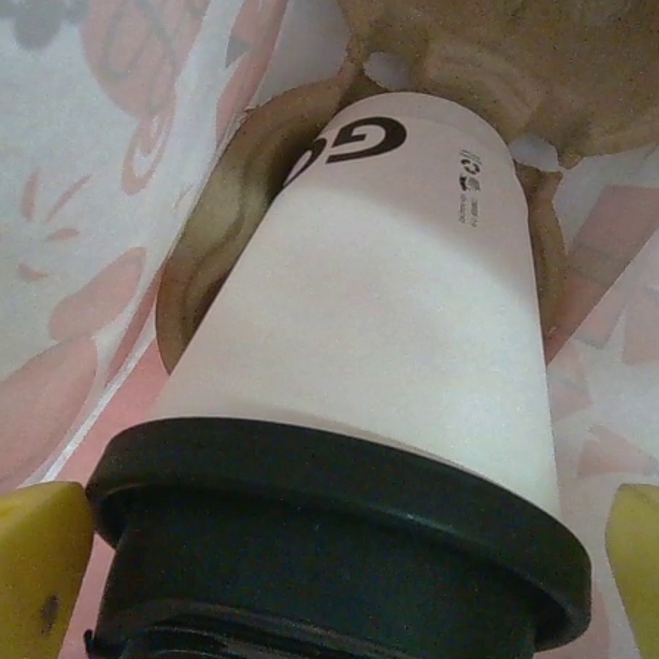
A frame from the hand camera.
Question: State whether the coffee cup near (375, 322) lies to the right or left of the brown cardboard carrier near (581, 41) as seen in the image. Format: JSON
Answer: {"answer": "left"}

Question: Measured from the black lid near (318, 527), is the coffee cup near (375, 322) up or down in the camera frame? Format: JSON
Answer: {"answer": "up"}

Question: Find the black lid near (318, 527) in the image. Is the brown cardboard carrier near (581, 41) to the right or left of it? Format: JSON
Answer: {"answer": "right"}

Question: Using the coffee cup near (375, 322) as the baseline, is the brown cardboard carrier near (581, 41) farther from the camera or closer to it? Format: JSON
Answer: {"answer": "farther"}

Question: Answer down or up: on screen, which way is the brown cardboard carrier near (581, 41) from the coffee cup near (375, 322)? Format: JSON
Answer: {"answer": "up"}

